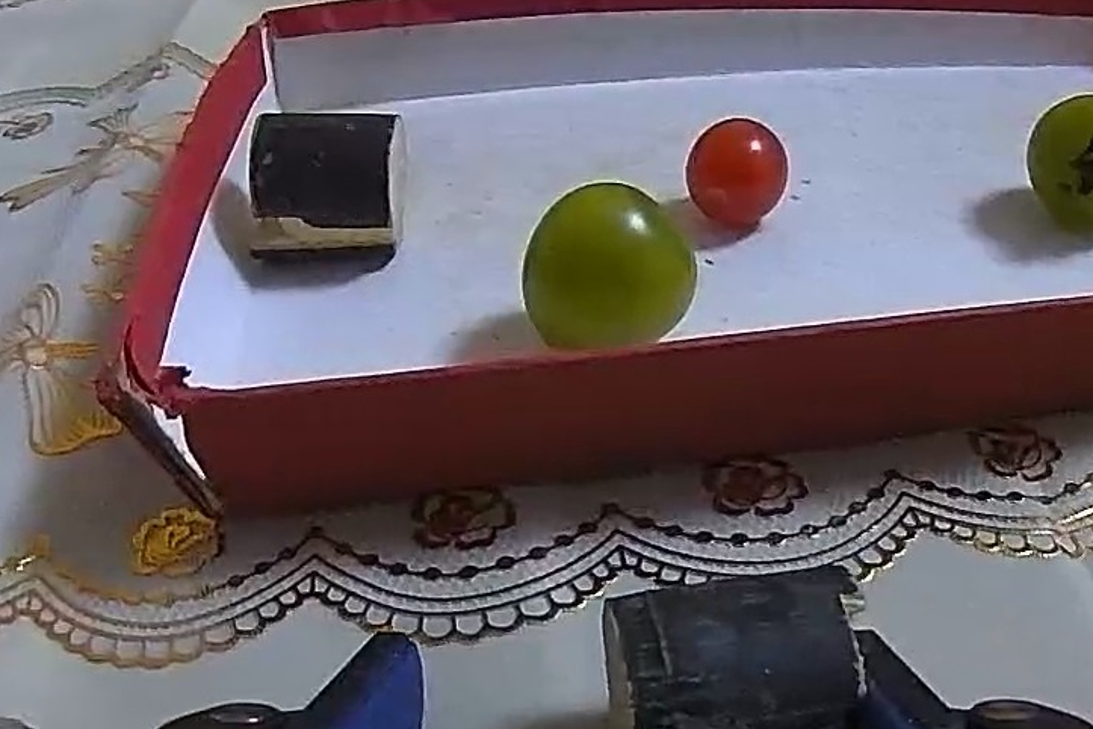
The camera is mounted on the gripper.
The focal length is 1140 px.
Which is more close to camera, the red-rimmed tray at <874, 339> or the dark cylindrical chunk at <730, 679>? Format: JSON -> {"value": "dark cylindrical chunk"}
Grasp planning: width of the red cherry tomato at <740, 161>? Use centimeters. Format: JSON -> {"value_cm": 2.7}
